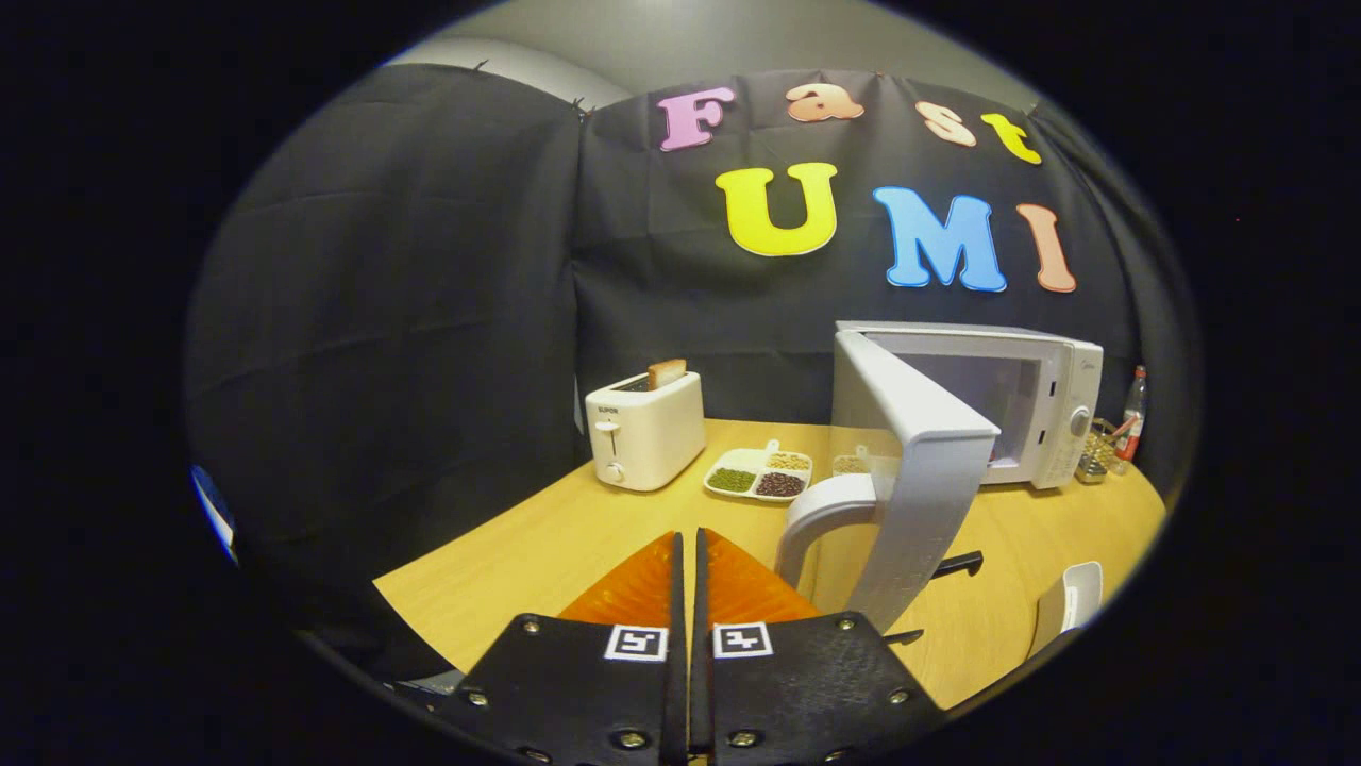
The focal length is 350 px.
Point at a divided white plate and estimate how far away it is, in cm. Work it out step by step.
Location: (760, 472)
Edge pixels: (714, 463), (813, 475)
Apparent size = √((813 − 714)² + (475 − 463)²) = 100 px
True size ≈ 15.4 cm
Distance = focal length × true size ÷ apparent size = 350 × 15.4 ÷ 100 = 53.9 cm
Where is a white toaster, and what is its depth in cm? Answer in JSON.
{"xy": [642, 430], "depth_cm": 44.6}
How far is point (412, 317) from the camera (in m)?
0.519
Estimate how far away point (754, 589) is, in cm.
9.2
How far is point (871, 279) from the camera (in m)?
0.692
